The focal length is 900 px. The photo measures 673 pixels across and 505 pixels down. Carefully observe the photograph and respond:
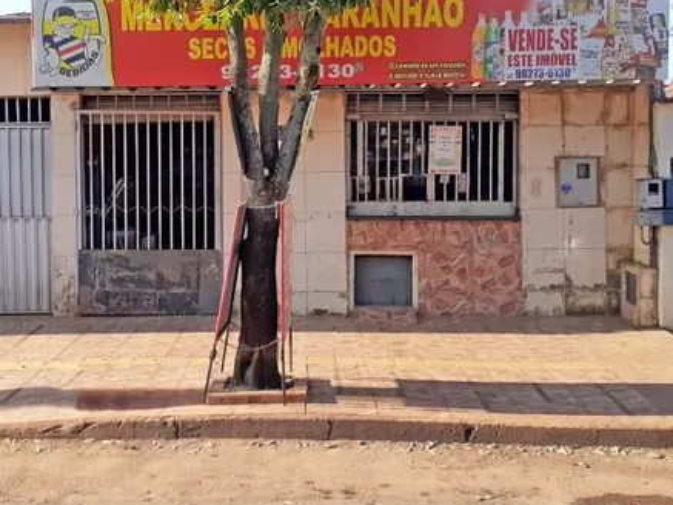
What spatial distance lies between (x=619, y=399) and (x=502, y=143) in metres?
3.61

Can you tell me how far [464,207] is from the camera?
9.44 metres

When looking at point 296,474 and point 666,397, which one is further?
point 666,397

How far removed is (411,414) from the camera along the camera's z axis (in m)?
6.00

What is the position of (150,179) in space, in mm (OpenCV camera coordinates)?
(-1970, -773, 9336)

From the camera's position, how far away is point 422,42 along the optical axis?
855 centimetres

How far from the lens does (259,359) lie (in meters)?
6.31

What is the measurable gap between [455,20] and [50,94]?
13.8ft

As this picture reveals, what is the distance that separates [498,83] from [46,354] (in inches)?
192

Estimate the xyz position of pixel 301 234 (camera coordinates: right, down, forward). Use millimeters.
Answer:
(-371, -188, 9248)

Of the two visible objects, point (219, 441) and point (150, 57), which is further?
point (150, 57)

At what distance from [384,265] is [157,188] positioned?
8.24 ft

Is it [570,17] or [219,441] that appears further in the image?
[570,17]

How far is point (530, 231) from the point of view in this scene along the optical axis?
9320 mm

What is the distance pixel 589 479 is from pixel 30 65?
6851 millimetres

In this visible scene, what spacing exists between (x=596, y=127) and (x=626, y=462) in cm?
460

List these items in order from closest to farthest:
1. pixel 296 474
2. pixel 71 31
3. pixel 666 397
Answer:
pixel 296 474 → pixel 666 397 → pixel 71 31

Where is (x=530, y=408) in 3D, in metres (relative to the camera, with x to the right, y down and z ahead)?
(1.31, 1.05, 6.25)

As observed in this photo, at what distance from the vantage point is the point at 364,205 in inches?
369

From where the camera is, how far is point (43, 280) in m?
9.43

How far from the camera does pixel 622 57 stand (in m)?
8.55

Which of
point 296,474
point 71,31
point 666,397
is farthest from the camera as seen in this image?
point 71,31

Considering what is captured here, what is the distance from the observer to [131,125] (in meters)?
9.26
